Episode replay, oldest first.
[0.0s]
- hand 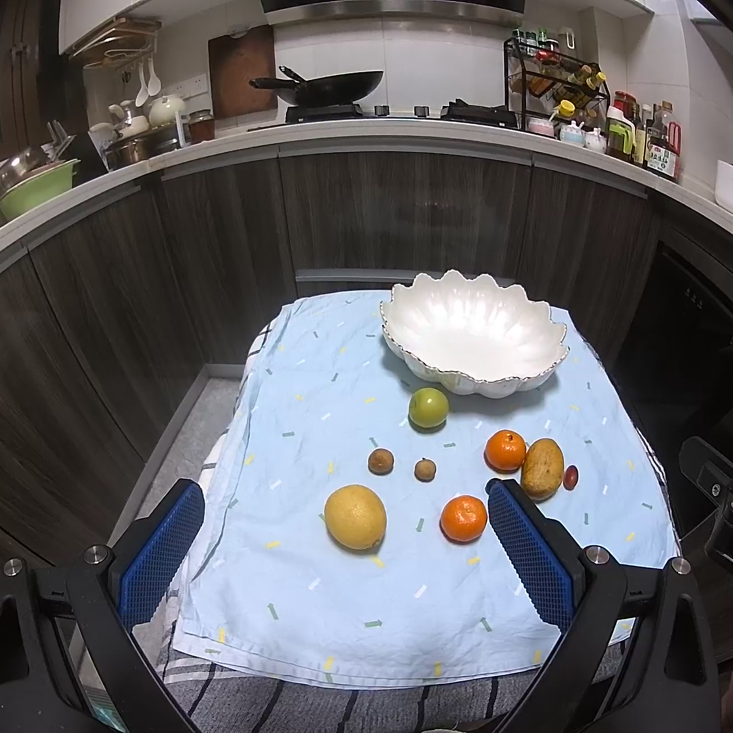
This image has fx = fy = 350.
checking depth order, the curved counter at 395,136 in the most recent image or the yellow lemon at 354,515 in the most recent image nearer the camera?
The yellow lemon
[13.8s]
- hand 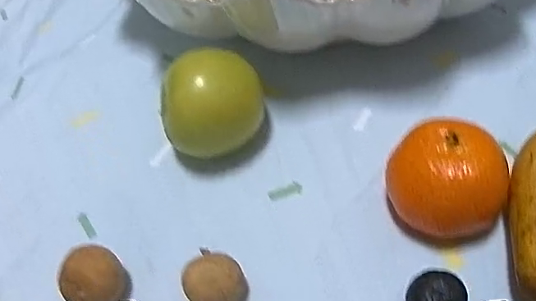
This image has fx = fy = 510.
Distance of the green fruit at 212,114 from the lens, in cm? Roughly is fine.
Around 20 cm
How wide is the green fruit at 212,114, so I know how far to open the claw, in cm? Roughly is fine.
Around 4 cm
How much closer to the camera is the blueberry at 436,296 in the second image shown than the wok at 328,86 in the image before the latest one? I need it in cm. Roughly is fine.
51 cm
